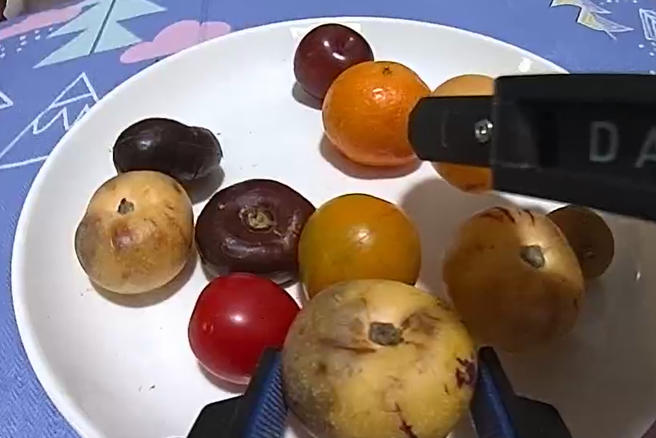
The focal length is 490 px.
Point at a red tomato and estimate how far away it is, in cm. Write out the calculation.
Position in the image: (239, 323)
Opposite edges: (198, 364), (275, 282)
Apparent size = √((275 - 198)² + (364 - 282)²) = 112 px
Real size ≈ 3.1 cm
Distance = focal length × real size / apparent size = 490 × 3.1 / 112 = 13.6 cm
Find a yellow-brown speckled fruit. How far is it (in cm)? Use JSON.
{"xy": [376, 367], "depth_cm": 10.5}
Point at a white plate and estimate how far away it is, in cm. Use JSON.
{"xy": [129, 351], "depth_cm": 14.0}
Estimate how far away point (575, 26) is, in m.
0.36
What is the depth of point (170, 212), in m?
0.15
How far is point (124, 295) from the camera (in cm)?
15.7
